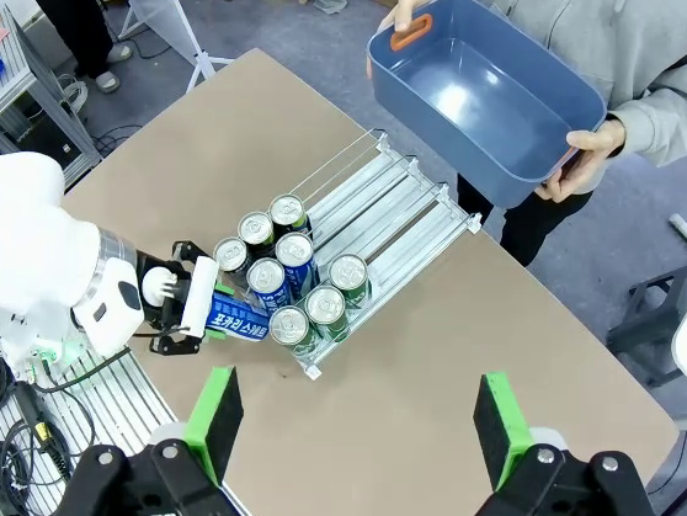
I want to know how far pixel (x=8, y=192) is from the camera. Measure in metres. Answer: 0.312 m
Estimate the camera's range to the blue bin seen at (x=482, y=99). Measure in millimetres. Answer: 585 mm
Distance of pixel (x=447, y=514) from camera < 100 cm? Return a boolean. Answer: true
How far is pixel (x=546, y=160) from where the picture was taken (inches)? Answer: 21.1 in
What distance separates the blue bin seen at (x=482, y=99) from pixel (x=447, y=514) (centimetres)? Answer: 61.2 cm
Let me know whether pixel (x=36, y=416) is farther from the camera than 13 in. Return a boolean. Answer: true
